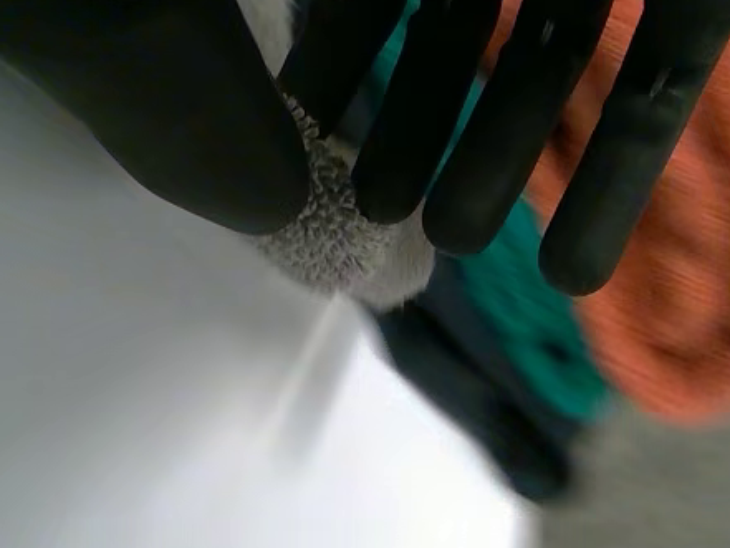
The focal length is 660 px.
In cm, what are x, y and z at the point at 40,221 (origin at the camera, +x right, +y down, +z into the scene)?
(-8.1, -1.3, 16.4)

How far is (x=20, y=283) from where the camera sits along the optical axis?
0.503 feet

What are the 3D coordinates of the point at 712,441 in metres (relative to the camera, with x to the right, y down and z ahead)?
(0.486, 0.234, 0.897)

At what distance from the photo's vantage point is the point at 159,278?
0.180 metres

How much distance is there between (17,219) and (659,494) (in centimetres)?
105.0

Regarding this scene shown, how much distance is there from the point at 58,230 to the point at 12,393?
0.043 m

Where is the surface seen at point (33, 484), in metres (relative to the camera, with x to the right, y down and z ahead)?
(-0.073, 0.046, 0.144)

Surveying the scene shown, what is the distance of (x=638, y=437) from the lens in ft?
3.064

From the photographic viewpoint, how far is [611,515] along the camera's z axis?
3.448ft

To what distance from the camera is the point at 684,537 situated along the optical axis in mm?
1032

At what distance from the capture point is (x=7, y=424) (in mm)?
143

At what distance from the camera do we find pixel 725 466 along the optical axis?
0.917 meters

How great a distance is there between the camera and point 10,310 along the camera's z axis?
5.91 inches

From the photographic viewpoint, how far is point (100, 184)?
0.176m
